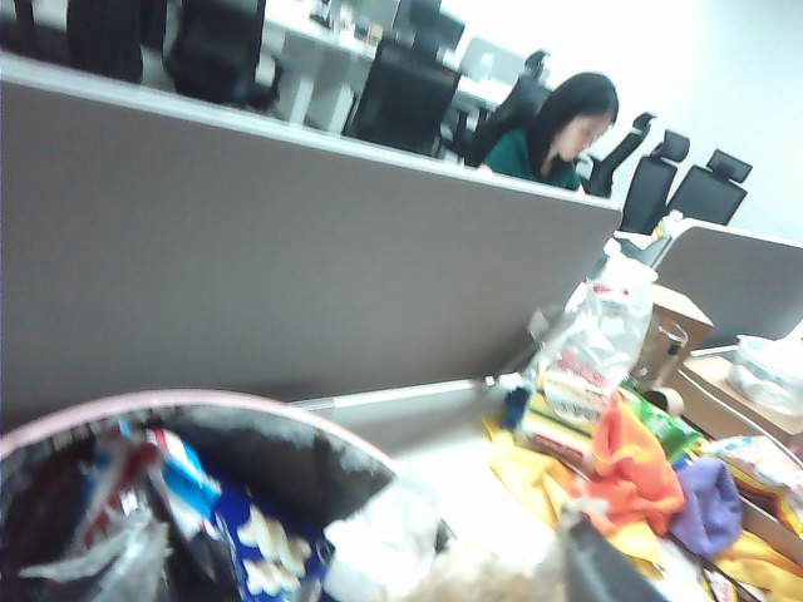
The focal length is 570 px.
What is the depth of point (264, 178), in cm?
47.4
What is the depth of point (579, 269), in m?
0.859
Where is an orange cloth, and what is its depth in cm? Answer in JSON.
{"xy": [636, 479], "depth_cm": 75.6}
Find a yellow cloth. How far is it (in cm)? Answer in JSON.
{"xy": [748, 561], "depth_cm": 76.2}
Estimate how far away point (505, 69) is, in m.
4.703
